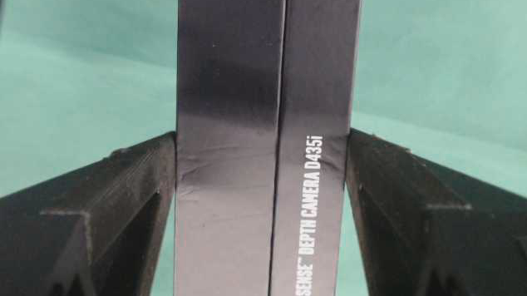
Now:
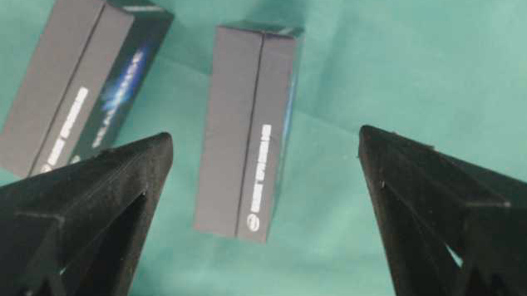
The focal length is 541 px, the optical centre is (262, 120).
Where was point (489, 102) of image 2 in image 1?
[511, 42]
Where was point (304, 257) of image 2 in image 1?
hidden
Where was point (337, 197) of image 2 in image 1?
hidden
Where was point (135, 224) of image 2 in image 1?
on the gripper
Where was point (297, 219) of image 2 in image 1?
hidden
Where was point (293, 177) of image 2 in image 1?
hidden
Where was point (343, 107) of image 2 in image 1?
hidden
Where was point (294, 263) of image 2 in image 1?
hidden
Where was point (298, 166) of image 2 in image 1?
hidden
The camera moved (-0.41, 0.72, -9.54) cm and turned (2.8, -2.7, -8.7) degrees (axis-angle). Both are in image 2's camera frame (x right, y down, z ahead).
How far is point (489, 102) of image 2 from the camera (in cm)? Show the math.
In image 1: (511, 42)
Lens distortion: small
With the camera's turn undone = (511, 42) rotated by (-2.8, 2.7, 8.7) degrees = (549, 108)
Disparity in x = 549 − 489 = 60 px
Pixels from centre = 549 − 262 = 287 px
Depth = (focal length × move right − pixels from centre × move ahead) / disparity = (541 × (-0.41) − 287 × (-9.54)) / 60 = (-221.81 − (-2737.98)) / 60 = 2516.17 / 60 = 41.9 cm
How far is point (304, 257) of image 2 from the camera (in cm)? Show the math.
In image 1: hidden, so can't triangulate
Depth ≈ 46.0 cm
